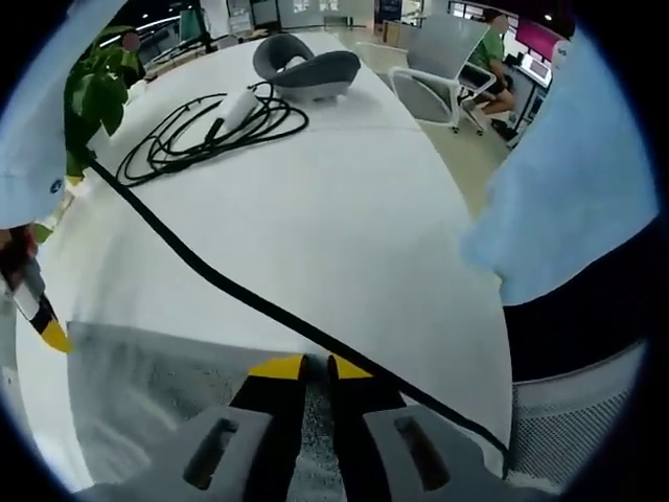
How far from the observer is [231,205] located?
177mm

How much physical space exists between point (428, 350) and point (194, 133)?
0.37 metres

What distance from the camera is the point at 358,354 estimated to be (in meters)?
0.12

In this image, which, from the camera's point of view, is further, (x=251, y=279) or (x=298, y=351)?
(x=251, y=279)

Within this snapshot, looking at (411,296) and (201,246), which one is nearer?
(411,296)

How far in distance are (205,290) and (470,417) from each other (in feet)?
0.70

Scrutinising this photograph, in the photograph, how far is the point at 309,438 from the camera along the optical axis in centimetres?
9.8

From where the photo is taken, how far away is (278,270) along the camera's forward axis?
0.493ft

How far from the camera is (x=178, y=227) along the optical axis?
170mm

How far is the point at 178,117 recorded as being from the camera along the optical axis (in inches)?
11.06

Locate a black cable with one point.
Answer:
[198, 267]

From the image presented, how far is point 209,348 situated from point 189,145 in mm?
257

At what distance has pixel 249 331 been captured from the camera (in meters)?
0.13

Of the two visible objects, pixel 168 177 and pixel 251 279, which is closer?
pixel 251 279

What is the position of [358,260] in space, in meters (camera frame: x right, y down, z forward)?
(0.021, 0.004, 0.152)

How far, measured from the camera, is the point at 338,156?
0.20 metres

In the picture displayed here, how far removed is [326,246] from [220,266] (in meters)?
0.08

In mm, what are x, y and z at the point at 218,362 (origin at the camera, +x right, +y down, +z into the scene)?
(-71, 71, 122)

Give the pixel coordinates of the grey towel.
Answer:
[145, 391]
